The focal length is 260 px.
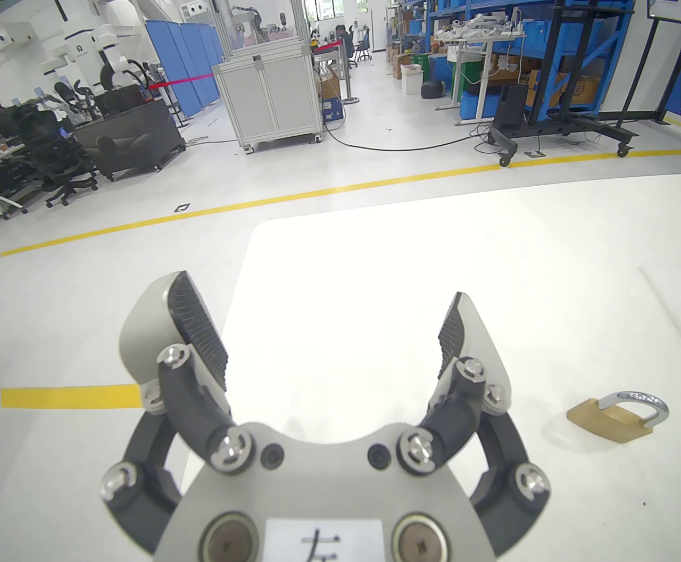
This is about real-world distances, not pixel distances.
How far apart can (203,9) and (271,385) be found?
9.062 meters

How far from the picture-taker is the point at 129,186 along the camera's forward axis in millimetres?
2991

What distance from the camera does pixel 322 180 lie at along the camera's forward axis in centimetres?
219.3

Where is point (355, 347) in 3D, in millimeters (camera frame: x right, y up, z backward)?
(26, -69, -269)

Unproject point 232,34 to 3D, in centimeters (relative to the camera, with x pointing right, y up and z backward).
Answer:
(-95.6, 238.6, -230.2)

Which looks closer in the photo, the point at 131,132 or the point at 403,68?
the point at 131,132

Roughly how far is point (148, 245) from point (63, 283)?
26.99 inches

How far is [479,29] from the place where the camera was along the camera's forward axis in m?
2.160

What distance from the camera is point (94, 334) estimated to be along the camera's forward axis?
137.9 centimetres

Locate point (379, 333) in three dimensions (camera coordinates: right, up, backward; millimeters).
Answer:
(53, -56, -275)

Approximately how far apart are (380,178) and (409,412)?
2101mm

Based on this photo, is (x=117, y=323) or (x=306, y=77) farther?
(x=306, y=77)

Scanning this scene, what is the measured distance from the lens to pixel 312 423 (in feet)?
0.737

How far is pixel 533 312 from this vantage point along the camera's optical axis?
0.868ft

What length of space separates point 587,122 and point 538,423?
2847 mm

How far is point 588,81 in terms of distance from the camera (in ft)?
6.648

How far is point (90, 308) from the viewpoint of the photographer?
5.059 feet

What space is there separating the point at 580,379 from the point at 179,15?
8.929 m

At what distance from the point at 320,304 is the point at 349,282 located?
49mm

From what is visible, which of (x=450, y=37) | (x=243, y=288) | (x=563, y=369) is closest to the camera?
(x=563, y=369)

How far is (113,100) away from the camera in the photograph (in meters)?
2.753

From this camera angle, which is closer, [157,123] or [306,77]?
[306,77]

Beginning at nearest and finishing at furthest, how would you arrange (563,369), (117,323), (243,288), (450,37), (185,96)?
(563,369) < (243,288) < (117,323) < (450,37) < (185,96)
